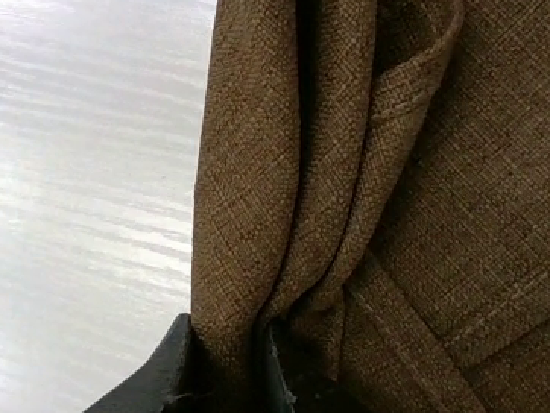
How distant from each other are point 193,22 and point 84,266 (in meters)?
0.074

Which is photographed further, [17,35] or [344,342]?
[17,35]

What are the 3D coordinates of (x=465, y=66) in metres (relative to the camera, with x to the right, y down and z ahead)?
(0.042, -0.031, 0.137)

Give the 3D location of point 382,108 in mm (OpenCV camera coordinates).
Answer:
(23, -21, 131)

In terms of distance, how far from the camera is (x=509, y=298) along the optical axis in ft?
0.436

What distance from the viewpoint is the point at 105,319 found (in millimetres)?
166

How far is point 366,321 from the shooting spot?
0.140 metres

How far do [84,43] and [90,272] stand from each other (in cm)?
6.4

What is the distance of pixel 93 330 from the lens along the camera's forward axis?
16.7cm

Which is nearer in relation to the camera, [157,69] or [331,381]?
[331,381]

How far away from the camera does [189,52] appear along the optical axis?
0.517 feet

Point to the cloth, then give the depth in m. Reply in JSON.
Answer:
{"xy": [515, 122], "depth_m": 0.134}

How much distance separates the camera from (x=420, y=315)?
0.453 feet

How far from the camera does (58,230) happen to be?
170mm

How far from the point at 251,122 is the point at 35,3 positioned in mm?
88

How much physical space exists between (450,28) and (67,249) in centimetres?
11.6

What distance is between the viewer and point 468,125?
0.136m

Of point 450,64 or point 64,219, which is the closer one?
point 450,64
